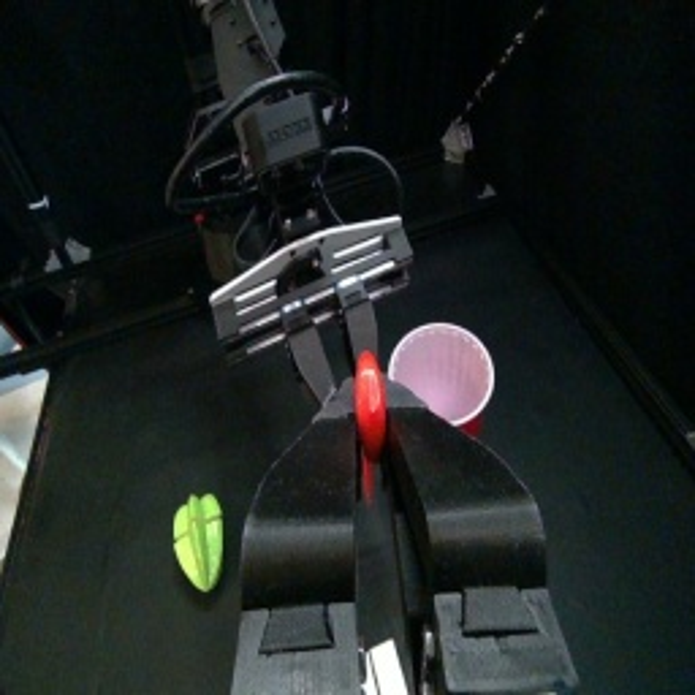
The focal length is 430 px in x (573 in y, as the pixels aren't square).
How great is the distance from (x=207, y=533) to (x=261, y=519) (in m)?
0.414

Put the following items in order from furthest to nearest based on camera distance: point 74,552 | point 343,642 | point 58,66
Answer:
1. point 58,66
2. point 74,552
3. point 343,642

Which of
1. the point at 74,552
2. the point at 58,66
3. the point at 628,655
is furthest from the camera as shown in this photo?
the point at 58,66

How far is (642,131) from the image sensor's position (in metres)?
0.472

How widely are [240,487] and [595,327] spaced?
480mm

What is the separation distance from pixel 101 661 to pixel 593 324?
2.088ft

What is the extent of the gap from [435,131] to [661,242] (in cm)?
50.0

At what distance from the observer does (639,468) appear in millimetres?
452

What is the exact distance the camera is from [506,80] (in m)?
0.696

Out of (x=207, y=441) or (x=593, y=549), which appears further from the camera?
(x=207, y=441)

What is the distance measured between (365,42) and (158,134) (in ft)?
1.301

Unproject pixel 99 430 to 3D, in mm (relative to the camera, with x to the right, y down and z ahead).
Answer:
(-342, 87, 577)

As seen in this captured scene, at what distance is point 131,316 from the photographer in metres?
0.690

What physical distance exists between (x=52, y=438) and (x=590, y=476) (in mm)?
677

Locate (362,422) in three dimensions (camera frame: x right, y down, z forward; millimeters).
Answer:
(3, 15, 108)

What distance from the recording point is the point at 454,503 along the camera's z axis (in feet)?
0.258

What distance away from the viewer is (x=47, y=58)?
0.687 metres

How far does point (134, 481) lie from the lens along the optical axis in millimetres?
524

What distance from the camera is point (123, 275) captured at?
795 mm

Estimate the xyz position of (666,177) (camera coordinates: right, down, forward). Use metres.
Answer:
(0.341, -0.135, 0.454)

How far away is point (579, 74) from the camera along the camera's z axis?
541 millimetres

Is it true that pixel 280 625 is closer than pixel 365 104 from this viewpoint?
Yes
